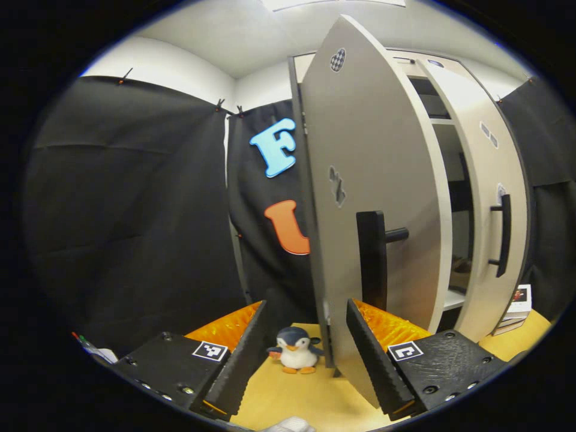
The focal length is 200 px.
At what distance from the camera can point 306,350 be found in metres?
0.462

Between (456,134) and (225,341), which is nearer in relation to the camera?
(225,341)

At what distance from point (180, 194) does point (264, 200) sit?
16.80 inches

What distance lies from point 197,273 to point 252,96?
1.774 m

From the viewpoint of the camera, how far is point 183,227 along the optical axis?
2.426 feet

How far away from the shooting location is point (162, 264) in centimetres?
62.0

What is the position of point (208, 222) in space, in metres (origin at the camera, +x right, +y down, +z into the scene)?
(-0.384, 0.033, 0.867)

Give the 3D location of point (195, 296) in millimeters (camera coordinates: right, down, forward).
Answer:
(-426, 399, 722)

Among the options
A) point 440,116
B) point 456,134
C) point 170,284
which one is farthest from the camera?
point 170,284

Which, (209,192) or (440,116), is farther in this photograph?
(209,192)

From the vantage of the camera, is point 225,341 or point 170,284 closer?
point 225,341

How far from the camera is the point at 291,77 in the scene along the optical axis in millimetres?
343

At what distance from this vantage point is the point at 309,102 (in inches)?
12.09

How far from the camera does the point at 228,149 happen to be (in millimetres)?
1008

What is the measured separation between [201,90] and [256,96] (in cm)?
55.3

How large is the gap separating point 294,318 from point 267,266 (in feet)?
1.315

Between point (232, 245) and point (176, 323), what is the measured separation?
1.821ft

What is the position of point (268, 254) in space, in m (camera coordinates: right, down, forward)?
(-0.105, 0.228, 0.982)

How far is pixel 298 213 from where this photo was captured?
92.1 cm

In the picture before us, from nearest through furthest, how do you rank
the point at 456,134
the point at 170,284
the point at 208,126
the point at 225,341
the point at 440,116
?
the point at 225,341 < the point at 456,134 < the point at 440,116 < the point at 170,284 < the point at 208,126

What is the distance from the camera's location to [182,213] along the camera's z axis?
0.739m

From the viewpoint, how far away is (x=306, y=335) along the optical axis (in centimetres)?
47.2

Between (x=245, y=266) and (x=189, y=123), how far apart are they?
90.4 centimetres
